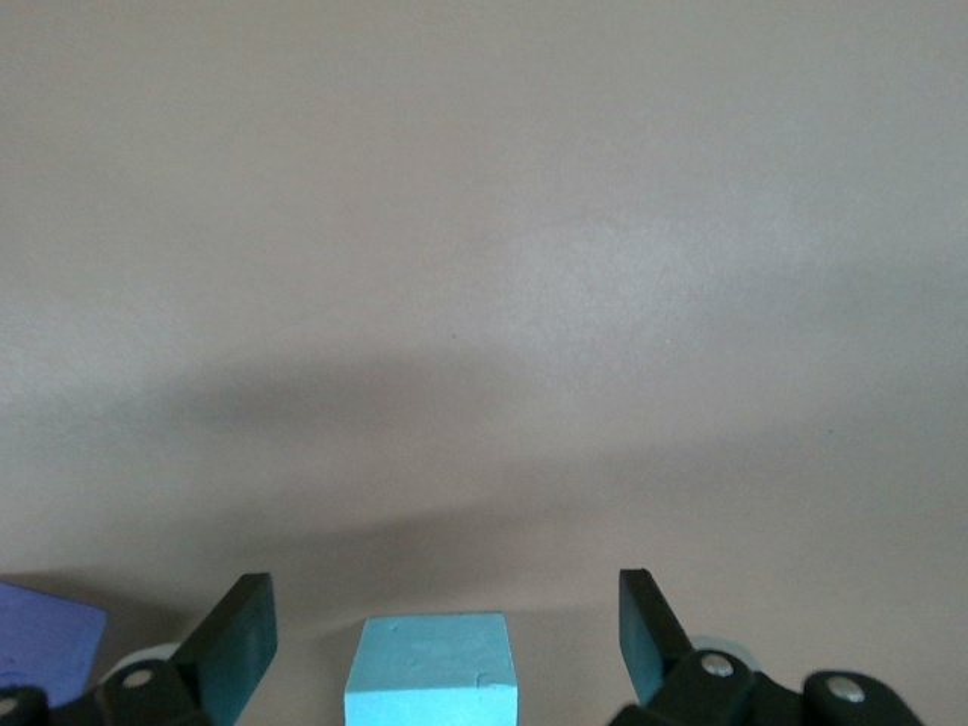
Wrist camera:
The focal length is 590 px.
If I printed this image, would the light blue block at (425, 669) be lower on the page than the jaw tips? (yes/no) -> Yes.
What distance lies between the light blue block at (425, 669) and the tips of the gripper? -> Close to 0.081m.
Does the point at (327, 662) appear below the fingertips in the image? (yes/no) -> Yes.
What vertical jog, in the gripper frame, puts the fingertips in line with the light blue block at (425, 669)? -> Move 0.062m down.
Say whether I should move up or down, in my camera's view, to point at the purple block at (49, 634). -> Down, as the camera sees it.
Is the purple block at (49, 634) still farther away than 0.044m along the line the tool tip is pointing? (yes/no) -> Yes
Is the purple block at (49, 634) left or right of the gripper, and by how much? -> Just about 0.166m to the left.
